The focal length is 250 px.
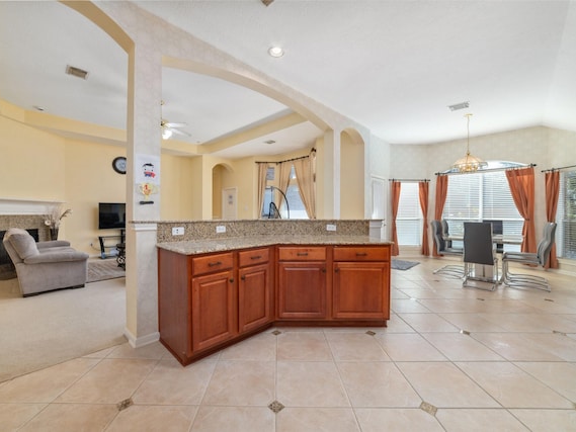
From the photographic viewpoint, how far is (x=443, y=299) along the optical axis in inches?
138

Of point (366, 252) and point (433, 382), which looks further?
point (366, 252)

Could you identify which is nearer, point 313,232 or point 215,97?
point 313,232

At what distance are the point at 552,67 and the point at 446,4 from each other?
207 centimetres

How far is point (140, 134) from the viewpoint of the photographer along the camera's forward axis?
208 centimetres

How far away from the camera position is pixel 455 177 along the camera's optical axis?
20.9 feet

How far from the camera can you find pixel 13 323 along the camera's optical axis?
2465 mm

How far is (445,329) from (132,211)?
3.19 m

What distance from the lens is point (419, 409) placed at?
1564mm

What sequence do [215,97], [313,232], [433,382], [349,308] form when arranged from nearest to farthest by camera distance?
[433,382]
[349,308]
[313,232]
[215,97]

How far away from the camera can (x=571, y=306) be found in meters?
3.34

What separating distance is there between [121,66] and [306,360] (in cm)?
391

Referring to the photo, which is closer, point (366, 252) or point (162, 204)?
point (366, 252)

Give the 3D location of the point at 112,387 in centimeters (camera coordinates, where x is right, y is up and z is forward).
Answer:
(-118, -115, 163)

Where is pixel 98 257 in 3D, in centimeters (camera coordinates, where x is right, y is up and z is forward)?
(-458, -100, 584)

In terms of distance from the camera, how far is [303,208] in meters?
6.80

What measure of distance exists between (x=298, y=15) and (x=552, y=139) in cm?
594

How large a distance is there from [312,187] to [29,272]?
5.32m

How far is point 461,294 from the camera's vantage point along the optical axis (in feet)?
12.2

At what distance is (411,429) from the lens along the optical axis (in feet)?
4.63

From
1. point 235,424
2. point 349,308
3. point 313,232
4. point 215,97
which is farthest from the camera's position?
point 215,97

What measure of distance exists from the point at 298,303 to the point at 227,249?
3.23ft

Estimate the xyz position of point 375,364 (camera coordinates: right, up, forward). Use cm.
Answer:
(67, -116, 200)
